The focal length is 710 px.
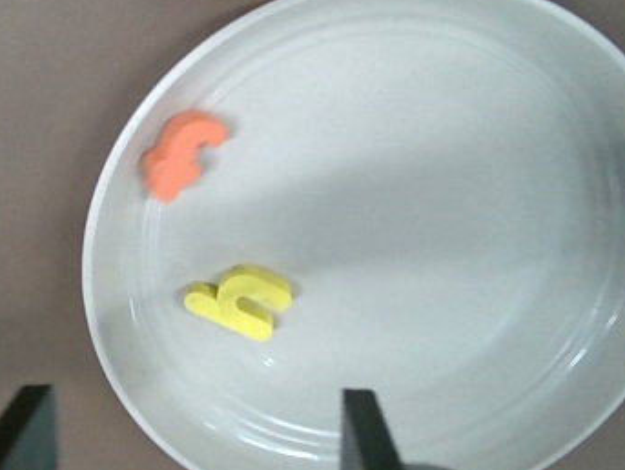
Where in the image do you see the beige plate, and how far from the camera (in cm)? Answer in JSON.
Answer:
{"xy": [481, 197], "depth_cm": 24.7}

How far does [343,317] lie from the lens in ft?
0.857

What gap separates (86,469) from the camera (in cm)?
28.6

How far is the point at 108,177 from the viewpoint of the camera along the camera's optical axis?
0.208 meters

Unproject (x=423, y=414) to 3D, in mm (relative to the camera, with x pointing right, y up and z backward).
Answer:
(42, -68, -281)

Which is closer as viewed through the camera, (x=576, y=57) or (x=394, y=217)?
(x=576, y=57)

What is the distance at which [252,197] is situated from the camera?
0.776ft

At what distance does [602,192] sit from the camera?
245 millimetres

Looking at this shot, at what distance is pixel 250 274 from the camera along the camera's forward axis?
246 millimetres

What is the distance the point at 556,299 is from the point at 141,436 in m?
0.166

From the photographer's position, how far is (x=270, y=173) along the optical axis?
234 millimetres

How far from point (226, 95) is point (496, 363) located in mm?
144

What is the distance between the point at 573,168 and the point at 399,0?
0.278 feet

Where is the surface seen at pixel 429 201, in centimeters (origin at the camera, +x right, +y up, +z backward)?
(3.9, 1.2, -24.6)

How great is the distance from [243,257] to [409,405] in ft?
0.294

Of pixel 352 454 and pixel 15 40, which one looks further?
pixel 15 40

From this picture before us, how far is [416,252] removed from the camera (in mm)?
254

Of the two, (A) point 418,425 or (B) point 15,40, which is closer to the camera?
(B) point 15,40
